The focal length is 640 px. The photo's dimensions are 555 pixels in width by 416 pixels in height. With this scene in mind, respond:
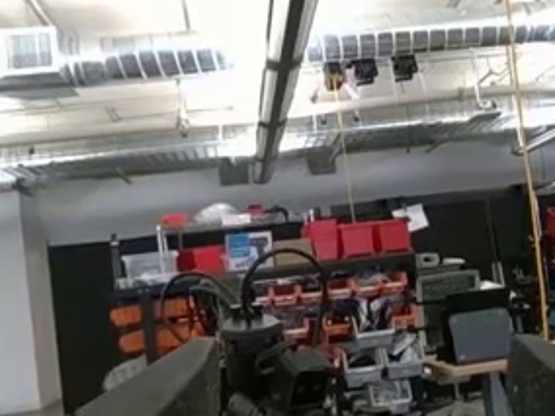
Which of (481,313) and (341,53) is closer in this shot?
(481,313)

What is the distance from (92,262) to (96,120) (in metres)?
1.07

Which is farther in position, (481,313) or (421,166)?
(421,166)

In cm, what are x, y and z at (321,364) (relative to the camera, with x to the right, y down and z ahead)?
(4.2, 14.9, 59.2)

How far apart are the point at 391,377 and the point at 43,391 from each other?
3.78 m

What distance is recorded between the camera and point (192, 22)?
3.98 m

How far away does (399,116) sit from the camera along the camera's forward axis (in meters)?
5.03

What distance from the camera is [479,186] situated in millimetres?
5284

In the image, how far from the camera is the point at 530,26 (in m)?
4.05

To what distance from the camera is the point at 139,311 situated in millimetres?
2770

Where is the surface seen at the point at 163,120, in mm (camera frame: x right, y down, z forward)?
(-886, -678, 5030)

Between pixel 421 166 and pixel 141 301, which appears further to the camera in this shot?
pixel 421 166

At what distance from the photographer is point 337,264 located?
7.658 ft

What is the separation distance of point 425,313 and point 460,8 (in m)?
2.34

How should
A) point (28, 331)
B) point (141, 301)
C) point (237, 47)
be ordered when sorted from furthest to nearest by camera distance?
point (28, 331)
point (237, 47)
point (141, 301)

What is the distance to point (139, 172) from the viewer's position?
5.36 meters

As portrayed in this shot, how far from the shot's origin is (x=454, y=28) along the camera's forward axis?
12.884 ft

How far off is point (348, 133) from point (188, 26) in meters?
1.66

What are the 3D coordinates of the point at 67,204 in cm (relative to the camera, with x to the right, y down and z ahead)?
(-175.8, -2.7, 538.4)

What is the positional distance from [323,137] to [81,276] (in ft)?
7.05

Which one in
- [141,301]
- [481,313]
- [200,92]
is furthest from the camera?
[200,92]

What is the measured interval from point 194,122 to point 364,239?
2.96 meters

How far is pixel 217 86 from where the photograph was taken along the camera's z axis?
4667 mm
